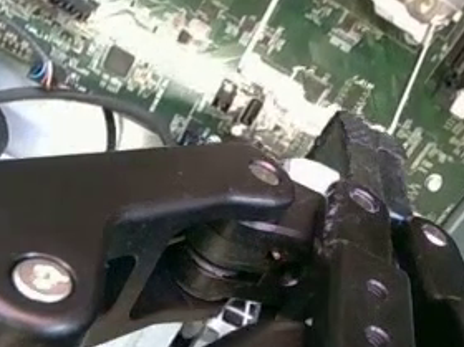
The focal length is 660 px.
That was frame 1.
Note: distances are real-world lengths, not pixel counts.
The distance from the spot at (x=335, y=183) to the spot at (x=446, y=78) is 6.1 inches.
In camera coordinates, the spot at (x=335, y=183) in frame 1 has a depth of 4.8 inches.
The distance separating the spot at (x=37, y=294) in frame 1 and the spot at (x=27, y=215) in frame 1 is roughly 0.5 inches.
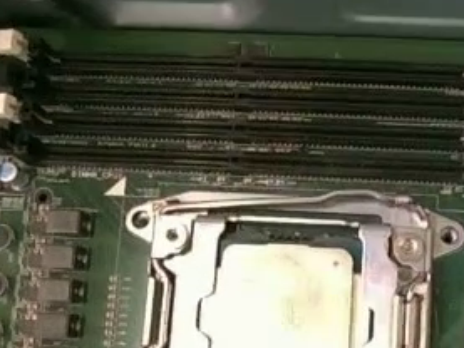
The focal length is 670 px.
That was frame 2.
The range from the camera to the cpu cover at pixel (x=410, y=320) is 7.1 inches.
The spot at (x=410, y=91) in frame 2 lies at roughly 8.0 inches from the camera.
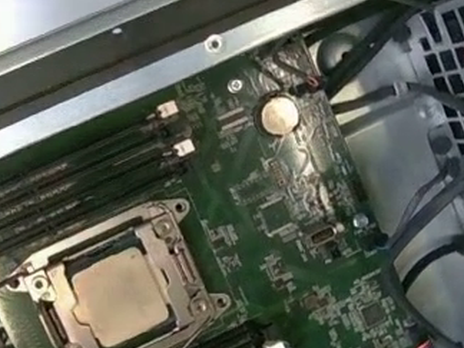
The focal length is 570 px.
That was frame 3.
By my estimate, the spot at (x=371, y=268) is 12.8 inches from the camera.
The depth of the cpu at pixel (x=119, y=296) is 11.2 inches.
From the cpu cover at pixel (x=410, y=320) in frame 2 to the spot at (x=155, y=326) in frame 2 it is 2.9 inches.
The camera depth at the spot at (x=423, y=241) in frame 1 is 4.8 inches.
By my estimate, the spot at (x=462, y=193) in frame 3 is 10.2 inches from the camera.
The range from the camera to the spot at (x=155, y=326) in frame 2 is 7.7 inches.
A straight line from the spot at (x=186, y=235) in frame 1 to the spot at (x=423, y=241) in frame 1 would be 1.8 inches long.
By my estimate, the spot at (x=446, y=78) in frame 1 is 10.1 inches from the camera.
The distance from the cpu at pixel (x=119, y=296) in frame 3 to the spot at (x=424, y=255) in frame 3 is 7.0 inches.
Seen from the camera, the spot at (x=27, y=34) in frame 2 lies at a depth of 9.2 inches.
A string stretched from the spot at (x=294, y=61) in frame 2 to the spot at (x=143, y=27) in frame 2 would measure 2.1 inches.
